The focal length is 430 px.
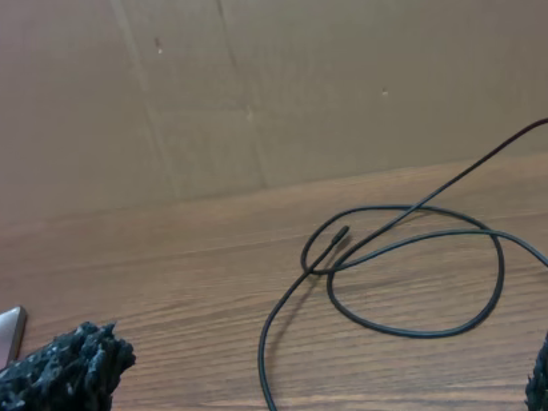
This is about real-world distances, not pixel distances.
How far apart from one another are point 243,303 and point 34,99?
481mm

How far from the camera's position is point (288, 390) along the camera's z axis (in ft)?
1.049

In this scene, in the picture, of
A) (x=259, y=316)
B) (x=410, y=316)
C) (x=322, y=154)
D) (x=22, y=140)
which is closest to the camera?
(x=410, y=316)

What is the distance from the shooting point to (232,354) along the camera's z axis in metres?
0.368

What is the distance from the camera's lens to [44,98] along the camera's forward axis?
676 mm

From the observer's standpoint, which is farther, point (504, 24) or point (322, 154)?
point (322, 154)

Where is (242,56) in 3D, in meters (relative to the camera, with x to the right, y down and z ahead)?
(-0.042, -0.202, 0.590)

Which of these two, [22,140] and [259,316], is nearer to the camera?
[259,316]

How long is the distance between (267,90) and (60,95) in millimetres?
307

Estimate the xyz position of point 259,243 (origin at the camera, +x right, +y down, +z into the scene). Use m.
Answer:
(-0.015, 0.044, 0.520)

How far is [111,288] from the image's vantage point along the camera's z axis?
516 mm

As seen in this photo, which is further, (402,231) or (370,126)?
(370,126)

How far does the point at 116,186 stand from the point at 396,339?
535 millimetres

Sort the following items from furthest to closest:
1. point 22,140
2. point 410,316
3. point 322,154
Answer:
point 22,140
point 322,154
point 410,316

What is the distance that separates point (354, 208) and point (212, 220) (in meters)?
0.199

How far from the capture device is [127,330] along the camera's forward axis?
44.0 centimetres

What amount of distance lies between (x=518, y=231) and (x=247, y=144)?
15.25 inches

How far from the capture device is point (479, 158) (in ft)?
1.894

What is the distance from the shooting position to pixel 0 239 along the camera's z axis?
0.746 meters

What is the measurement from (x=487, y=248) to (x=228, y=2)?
0.436m

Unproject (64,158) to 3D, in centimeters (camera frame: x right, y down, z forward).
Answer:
(-32.1, -7.4, 71.6)

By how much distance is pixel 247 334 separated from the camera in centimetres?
38.5

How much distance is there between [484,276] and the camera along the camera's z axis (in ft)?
1.187
